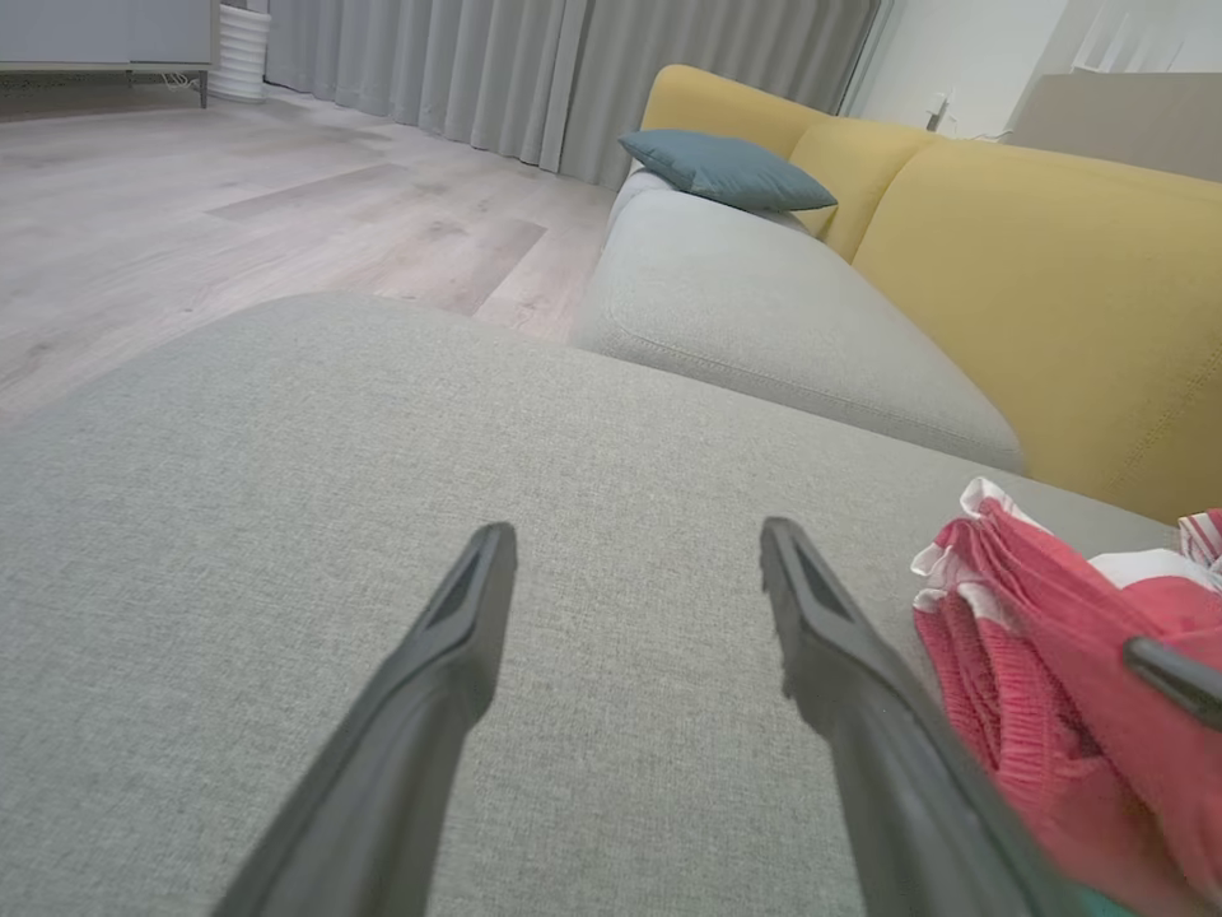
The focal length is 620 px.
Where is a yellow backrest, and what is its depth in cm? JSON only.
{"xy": [1155, 317], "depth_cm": 66.9}
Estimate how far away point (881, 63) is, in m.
2.79
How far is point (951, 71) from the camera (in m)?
2.06
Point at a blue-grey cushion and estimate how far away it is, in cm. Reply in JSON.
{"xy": [730, 170], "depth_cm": 163.1}
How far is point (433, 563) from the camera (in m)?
0.25
